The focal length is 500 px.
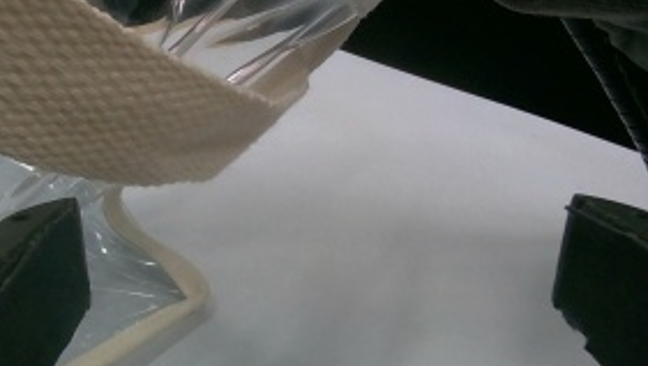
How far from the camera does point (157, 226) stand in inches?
9.46

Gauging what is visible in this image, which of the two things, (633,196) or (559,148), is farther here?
(559,148)

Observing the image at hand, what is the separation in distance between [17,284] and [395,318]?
0.182 meters

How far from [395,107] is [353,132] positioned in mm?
110

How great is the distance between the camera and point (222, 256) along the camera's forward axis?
9.17 inches

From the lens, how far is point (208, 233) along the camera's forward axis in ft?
0.807

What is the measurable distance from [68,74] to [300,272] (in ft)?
0.600

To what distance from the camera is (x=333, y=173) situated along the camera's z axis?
0.341 metres

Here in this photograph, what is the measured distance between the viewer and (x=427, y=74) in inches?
27.35

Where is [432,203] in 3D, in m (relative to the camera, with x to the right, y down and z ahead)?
(0.070, 0.014, 0.338)

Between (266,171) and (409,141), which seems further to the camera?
(409,141)

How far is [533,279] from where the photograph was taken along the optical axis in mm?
284

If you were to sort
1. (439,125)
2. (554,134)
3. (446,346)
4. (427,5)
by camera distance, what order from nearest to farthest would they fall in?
(446,346) → (439,125) → (554,134) → (427,5)

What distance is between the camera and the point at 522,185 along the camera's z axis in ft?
1.323

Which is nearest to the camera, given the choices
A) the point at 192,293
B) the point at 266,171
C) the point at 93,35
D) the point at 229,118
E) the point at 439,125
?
the point at 93,35

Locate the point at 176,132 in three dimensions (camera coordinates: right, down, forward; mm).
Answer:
(-24, -8, 80)

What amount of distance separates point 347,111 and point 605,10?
0.976 ft

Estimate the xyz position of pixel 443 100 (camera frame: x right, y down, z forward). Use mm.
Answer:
(132, -93, 578)

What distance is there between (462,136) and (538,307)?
0.786 ft

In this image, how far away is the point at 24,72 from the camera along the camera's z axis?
63 mm

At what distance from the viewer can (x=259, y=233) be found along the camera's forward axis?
25.7cm

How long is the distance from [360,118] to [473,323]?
0.828 feet

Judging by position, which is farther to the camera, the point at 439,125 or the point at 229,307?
the point at 439,125
